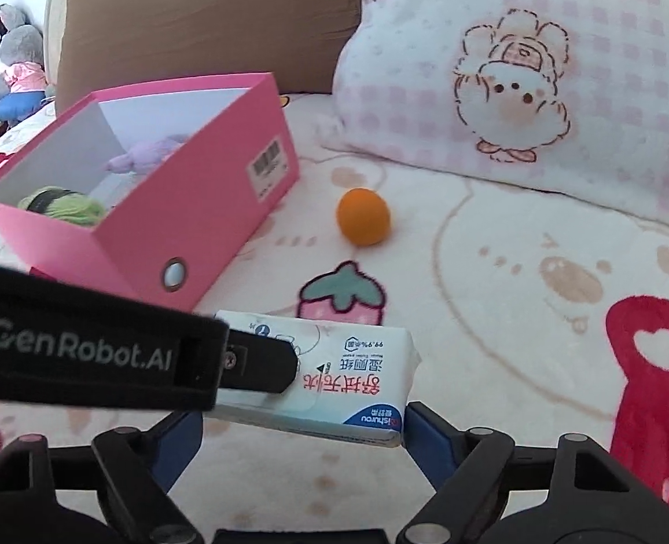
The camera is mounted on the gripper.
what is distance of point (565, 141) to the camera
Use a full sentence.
The estimated depth of point (565, 141) from the camera is 30.8 centimetres.
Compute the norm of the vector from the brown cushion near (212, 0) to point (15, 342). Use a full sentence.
The distance separating the brown cushion near (212, 0) and point (15, 342) is roughly 56.1 centimetres.
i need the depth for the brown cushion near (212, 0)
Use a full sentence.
Relative to the camera, the brown cushion near (212, 0) sits at a depth of 46.2 centimetres.
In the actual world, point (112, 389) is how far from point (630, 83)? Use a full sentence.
A straight line from point (112, 389) to point (630, 83) would be 38.8 centimetres long.
